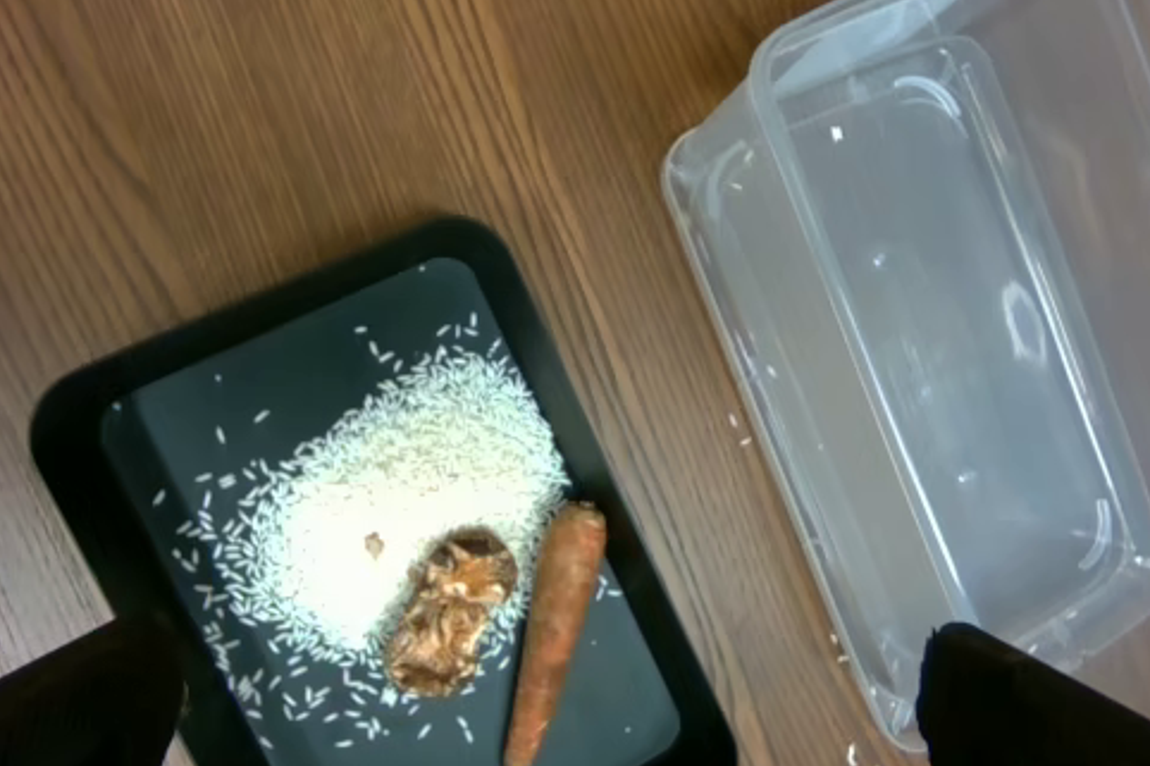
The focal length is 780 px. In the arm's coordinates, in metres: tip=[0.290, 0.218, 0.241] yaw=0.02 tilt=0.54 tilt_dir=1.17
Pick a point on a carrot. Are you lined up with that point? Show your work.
Carrot: pixel (576, 530)
Spot straight below the gripper: (414, 474)
Gap right in the image ~ 0.066 m
Gap up in the image ~ -0.022 m
Image right, in the arm's axes = (cos(yaw), sin(yaw)) = (cos(0.02), sin(0.02)) = (1.000, 0.020)
Image up, in the arm's axes = (-sin(yaw), cos(yaw)) = (-0.020, 1.000)
Move = gap right * image right + gap up * image up = 0.066 * (1.000, 0.020) + (-0.022) * (-0.020, 1.000) = (0.066, -0.021) m
Target = tip + move = (0.290, 0.218) + (0.066, -0.021) = (0.356, 0.197) m
Distance to move = sqrt(0.066**2 + (-0.021)**2) = 0.069 m
Lined up (within 0.02 m)? 0.069 >= 0.02, so no
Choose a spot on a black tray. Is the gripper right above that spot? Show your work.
Black tray: pixel (134, 411)
Spot straight below the gripper: (414, 474)
Gap right in the image ~ -0.112 m
Gap up in the image ~ 0.025 m
Image right, in the arm's axes = (cos(yaw), sin(yaw)) = (cos(0.02), sin(0.02)) = (1.000, 0.020)
Image up, in the arm's axes = (-sin(yaw), cos(yaw)) = (-0.020, 1.000)
Move = gap right * image right + gap up * image up = -0.112 * (1.000, 0.020) + 0.025 * (-0.020, 1.000) = (-0.113, 0.023) m
Target = tip + move = (0.290, 0.218) + (-0.113, 0.023) = (0.177, 0.241) m
Distance to move = sqrt((-0.113)**2 + 0.023**2) = 0.115 m
Lined up (within 0.02 m)? 0.115 >= 0.02, so no
